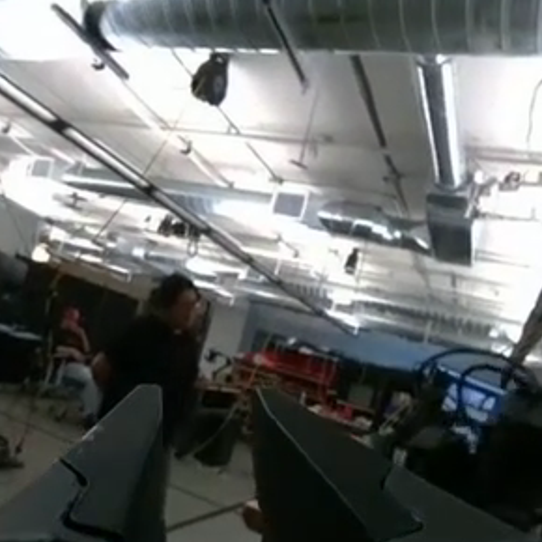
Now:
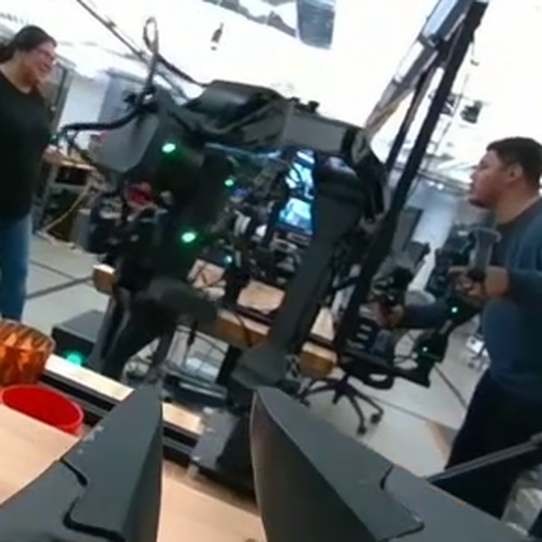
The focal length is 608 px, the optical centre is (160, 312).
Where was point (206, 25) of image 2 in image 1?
[340, 252]
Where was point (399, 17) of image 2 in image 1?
[537, 228]
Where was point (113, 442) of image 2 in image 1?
on the gripper
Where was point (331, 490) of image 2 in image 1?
on the gripper
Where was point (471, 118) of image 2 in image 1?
out of view
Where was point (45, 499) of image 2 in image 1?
on the gripper
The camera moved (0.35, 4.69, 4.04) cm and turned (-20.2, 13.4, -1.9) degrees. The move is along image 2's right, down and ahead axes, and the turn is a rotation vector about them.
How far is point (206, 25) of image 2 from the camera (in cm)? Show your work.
Same point in image 1: (340, 252)
Lens distortion: small
With the camera's turn undone = (340, 252) rotated by (20.2, -13.4, 1.9) degrees = (207, 29)
Disparity in y = 29 - 25 = 4 px, too small to triangulate
Depth ≈ 499.9 cm
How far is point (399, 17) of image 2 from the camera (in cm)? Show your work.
Same point in image 1: (537, 228)
Lens distortion: small
With the camera's turn undone = (537, 228) rotated by (20.2, -13.4, 1.9) degrees = (396, 22)
Disparity in y = 22 - 17 = 5 px, too small to triangulate
Depth ≈ 463.0 cm
